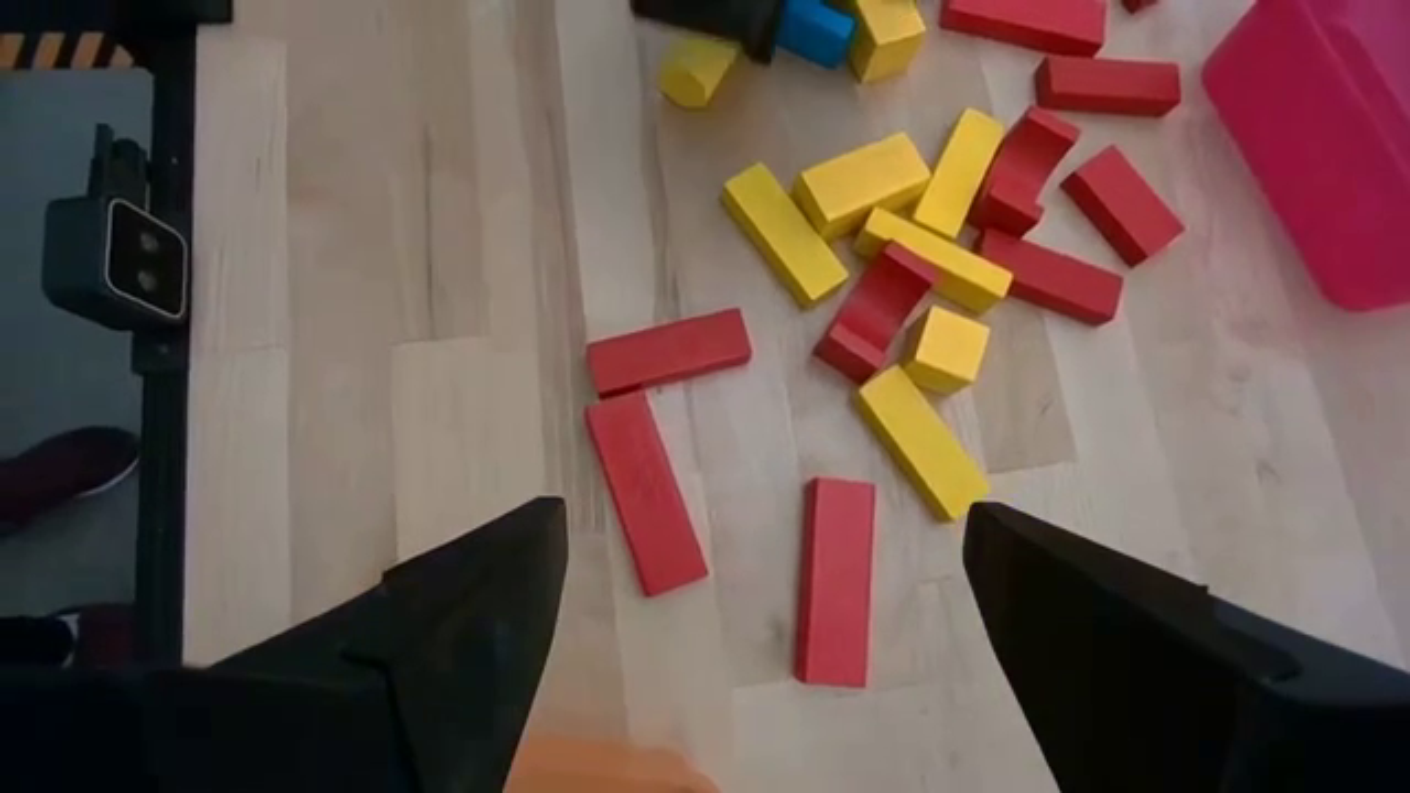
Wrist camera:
<question>Treated as a south-up map, would the yellow block at [917, 439] lie to the south of the blue block at [825, 47]?</question>
<answer>no</answer>
<question>If the yellow block at [917, 439] is to end up where the red block at [653, 516] is now, must it go left or right in the camera view?</question>
<answer>left</answer>
<question>To shift a digital zoom from framing the red block at [653, 516] to framing the yellow block at [917, 439], which horizontal direction must the view pan in the image, left or right?</question>
<answer>right</answer>
<question>Treating the image as a 2D array with row 0 at the bottom, is the blue block at [825, 47] in a higher-numbered row than the yellow block at [917, 439]?</question>
<answer>yes</answer>
